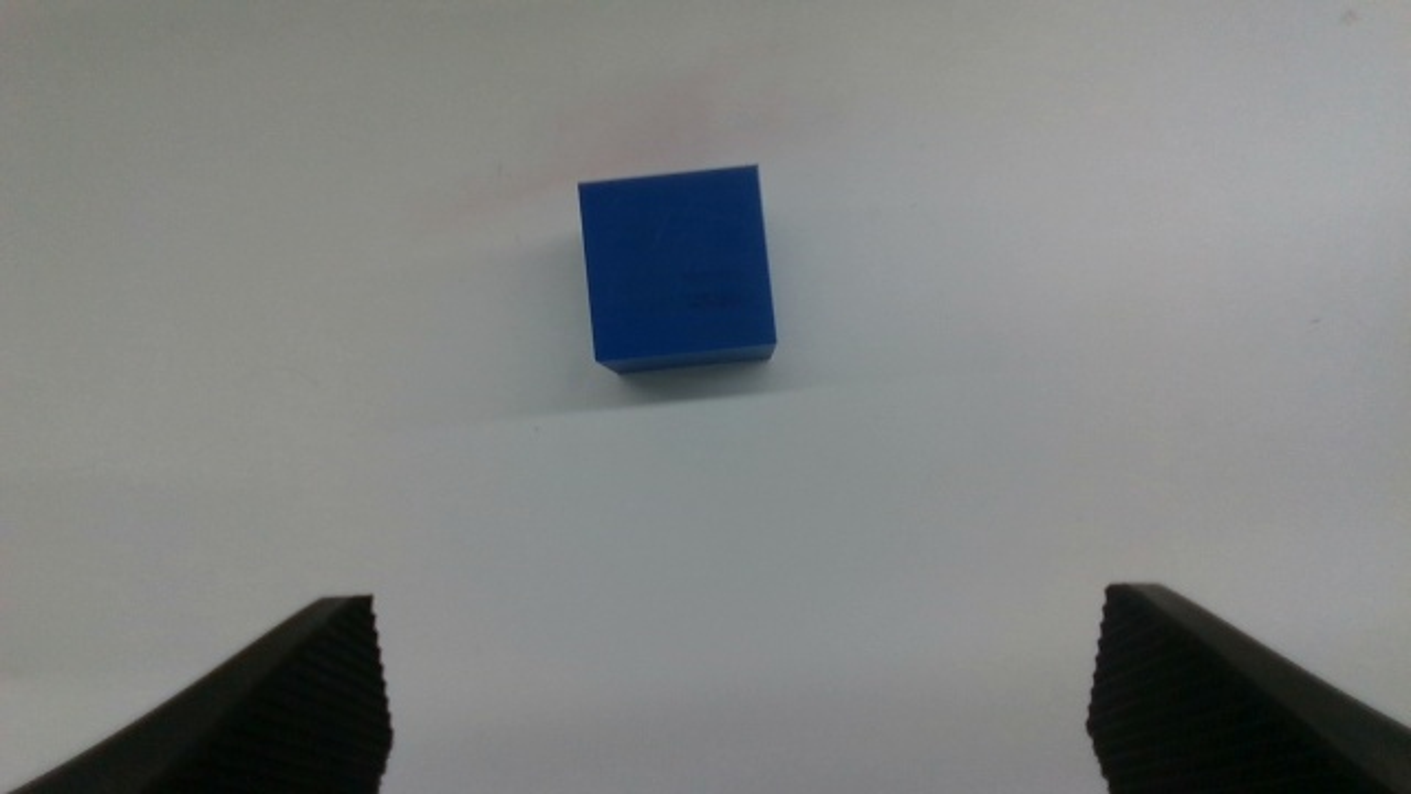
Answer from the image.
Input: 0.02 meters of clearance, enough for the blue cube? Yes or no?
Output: No
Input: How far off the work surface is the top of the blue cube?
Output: 0.049 meters
